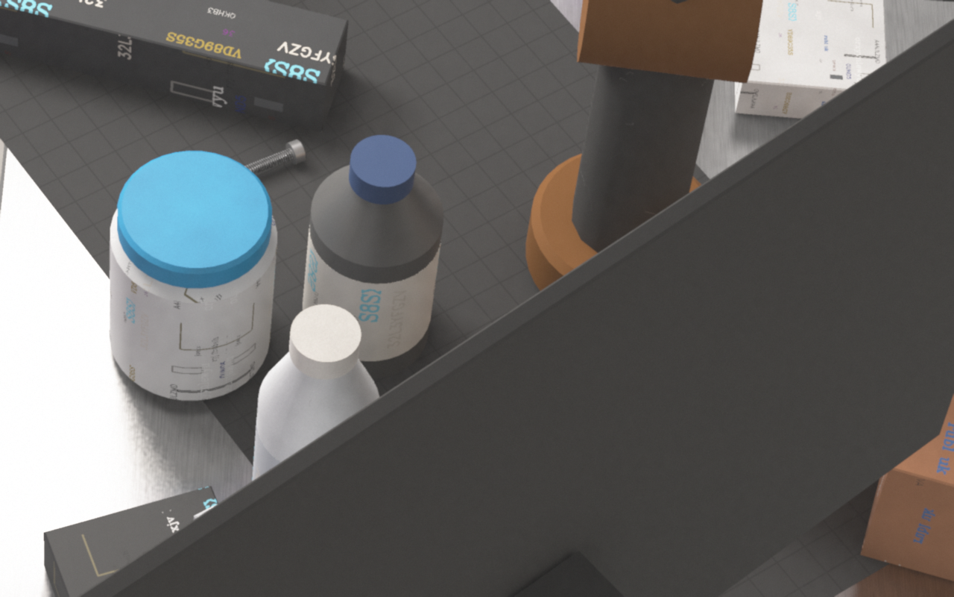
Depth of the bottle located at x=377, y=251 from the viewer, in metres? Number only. 1.64
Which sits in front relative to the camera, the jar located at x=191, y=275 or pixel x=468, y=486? pixel x=468, y=486
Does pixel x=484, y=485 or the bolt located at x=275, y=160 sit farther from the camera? bolt located at x=275, y=160
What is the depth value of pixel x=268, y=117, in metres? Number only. 1.80
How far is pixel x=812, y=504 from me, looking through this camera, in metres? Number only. 1.50
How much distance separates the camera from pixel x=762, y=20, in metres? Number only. 1.84
